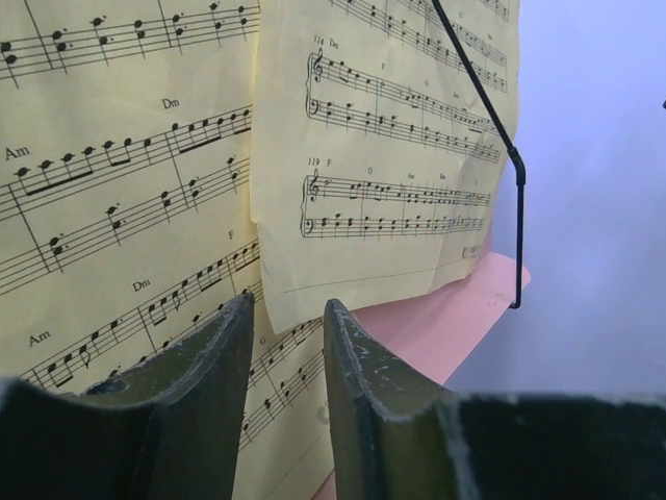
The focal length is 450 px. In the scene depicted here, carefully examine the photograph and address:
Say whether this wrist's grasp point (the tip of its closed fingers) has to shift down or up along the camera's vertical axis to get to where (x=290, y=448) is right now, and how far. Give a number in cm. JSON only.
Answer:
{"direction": "down", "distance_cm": 5.7}

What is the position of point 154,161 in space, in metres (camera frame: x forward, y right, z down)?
(0.115, -0.047, -0.023)

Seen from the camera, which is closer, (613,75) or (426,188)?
(426,188)

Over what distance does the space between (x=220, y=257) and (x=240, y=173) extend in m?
0.027

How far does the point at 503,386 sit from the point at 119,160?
0.704 m

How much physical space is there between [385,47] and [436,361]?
14.8 centimetres

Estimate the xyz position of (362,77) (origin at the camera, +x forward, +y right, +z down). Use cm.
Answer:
(17.4, 1.1, -6.6)

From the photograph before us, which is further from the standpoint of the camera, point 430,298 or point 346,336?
point 430,298

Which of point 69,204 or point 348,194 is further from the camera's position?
point 348,194

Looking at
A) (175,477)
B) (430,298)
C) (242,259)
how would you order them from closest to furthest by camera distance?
1. (175,477)
2. (242,259)
3. (430,298)

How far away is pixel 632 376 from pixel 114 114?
71.8 cm

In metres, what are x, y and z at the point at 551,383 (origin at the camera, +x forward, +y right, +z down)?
(0.668, 0.316, 0.194)

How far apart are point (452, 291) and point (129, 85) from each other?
0.223 metres

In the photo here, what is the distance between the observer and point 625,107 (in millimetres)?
487

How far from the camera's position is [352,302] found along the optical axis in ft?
0.610

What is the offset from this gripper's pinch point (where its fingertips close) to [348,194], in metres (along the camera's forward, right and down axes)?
(0.027, 0.021, -0.040)

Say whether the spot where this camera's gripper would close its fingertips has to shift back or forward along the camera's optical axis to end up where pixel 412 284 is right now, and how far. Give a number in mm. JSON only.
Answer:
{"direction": "forward", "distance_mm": 70}

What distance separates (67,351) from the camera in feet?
0.346

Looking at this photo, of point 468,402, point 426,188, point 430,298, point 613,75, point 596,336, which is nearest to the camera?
point 468,402

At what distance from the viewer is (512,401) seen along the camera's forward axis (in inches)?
1.34

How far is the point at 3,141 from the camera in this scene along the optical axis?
0.290ft

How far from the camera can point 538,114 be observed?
1.693ft

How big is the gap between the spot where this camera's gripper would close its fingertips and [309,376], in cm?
4.5

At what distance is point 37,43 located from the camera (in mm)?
90

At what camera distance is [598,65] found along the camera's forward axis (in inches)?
18.96

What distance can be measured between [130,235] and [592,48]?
0.526 meters

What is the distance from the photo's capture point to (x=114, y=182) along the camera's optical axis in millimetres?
108
